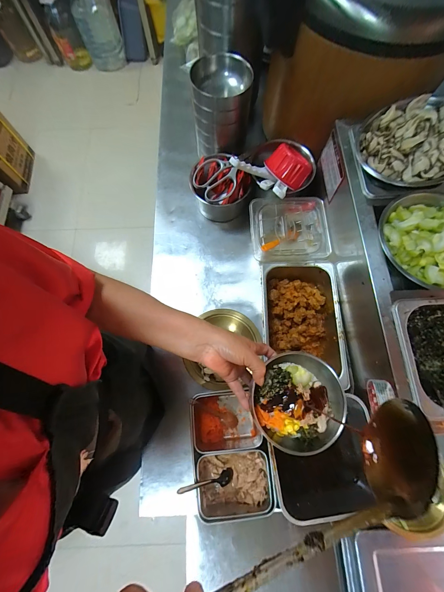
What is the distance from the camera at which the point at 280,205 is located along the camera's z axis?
1.915 feet

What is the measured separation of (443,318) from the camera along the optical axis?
1.326ft

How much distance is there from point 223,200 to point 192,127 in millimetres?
328

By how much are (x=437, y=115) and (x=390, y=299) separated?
34.2 centimetres

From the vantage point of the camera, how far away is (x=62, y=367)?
25.0 centimetres

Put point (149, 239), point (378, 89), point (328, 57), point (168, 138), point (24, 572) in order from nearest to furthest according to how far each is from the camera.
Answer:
point (24, 572)
point (328, 57)
point (378, 89)
point (168, 138)
point (149, 239)

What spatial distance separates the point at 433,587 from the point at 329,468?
0.260 meters

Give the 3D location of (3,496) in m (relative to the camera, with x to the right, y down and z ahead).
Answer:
(-0.175, 0.161, 0.203)

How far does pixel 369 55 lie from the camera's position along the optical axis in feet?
1.513

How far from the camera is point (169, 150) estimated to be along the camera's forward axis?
0.746m

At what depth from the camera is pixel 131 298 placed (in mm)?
366

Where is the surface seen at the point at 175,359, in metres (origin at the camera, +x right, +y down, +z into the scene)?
(-0.111, 0.153, 0.606)

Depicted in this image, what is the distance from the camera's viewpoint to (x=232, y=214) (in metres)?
0.669

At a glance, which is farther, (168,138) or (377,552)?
(168,138)

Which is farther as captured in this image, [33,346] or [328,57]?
[328,57]

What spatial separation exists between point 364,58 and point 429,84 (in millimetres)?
152

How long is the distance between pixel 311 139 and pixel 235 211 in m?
0.252

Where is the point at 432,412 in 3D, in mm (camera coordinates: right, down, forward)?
(293, 162, 352)

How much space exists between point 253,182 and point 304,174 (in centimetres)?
11.6

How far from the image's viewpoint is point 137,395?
454mm

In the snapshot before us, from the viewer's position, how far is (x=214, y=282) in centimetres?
64.0

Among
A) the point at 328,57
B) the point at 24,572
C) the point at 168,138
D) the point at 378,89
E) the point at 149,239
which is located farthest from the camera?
the point at 149,239

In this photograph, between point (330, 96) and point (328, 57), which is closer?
point (328, 57)
